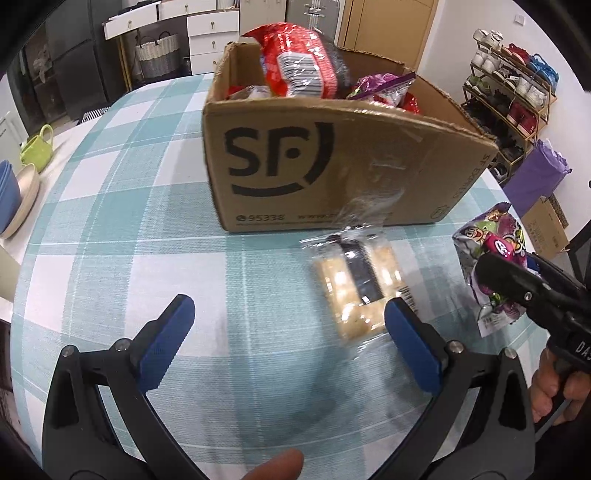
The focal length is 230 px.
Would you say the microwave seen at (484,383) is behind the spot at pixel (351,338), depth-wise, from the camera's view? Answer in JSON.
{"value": null}
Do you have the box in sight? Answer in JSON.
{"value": true}
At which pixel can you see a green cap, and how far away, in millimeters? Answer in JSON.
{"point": null, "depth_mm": null}
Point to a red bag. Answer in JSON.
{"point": [296, 63]}
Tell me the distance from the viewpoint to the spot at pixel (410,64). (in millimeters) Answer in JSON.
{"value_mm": 2177}
